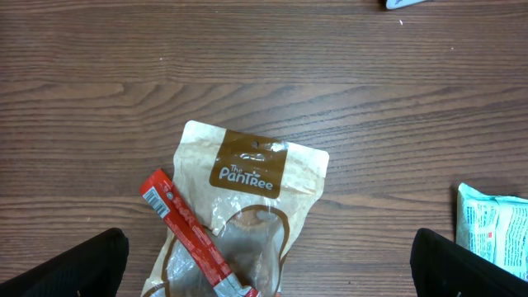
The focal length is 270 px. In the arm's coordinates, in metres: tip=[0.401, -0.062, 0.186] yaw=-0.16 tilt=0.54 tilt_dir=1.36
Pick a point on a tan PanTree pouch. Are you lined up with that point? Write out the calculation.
Tan PanTree pouch: pixel (248, 178)
Where the gripper would land: (259, 199)
Error right in the picture ≈ -0.010 m
Error up in the picture ≈ 0.020 m
Picture right, in the arm's axes = (cos(yaw), sin(yaw)) = (cos(-0.16), sin(-0.16)) = (0.987, -0.159)
Picture up, in the arm's axes = (-sin(yaw), cos(yaw)) = (0.159, 0.987)
Move = error right × picture right + error up × picture up = -0.010 × (0.987, -0.159) + 0.020 × (0.159, 0.987) = (-0.007, 0.021) m
Goal = tip + move = (0.401, -0.062) + (-0.007, 0.021) = (0.394, -0.041) m
Length of the move = √((-0.007)² + 0.021²) = 0.022 m
Lined up (within 0.02 m)? 0.022 ≥ 0.02, so no
